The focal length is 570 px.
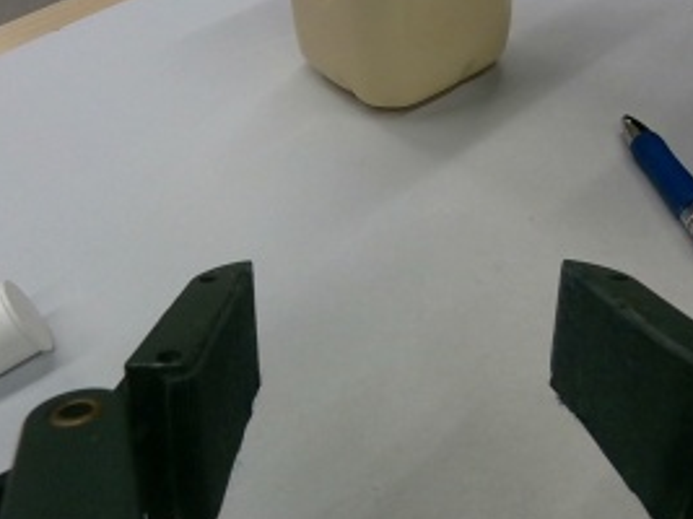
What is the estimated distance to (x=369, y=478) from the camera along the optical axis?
0.154 metres

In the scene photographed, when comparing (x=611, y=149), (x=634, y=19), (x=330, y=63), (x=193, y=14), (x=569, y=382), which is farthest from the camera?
(x=193, y=14)

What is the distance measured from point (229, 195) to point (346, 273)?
67mm

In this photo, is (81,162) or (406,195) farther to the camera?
(81,162)

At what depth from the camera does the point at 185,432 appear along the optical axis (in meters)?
0.070

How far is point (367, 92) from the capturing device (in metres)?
0.248

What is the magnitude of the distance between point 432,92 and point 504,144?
0.041 metres

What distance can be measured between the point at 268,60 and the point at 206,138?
0.068 meters

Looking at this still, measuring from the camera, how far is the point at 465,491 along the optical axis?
0.148 m

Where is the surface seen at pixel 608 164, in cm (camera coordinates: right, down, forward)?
(10.5, -3.8, 22.2)

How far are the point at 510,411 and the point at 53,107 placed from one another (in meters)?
0.270

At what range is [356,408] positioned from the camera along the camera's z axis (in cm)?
16.8

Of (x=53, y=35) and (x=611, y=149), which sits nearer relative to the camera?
(x=611, y=149)

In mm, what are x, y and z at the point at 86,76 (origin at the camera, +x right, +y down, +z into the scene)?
(-142, -100, 311)

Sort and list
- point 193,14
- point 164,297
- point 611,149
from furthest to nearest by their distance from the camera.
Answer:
1. point 193,14
2. point 611,149
3. point 164,297

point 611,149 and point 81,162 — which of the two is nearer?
point 611,149

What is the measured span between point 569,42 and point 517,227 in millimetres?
133

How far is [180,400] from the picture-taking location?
0.069 metres

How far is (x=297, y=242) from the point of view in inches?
8.43

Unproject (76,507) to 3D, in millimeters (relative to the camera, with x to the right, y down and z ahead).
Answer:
(-25, 23, 53)

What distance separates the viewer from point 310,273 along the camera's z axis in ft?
0.667

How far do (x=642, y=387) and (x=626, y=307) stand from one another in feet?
0.039

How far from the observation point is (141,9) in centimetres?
36.1
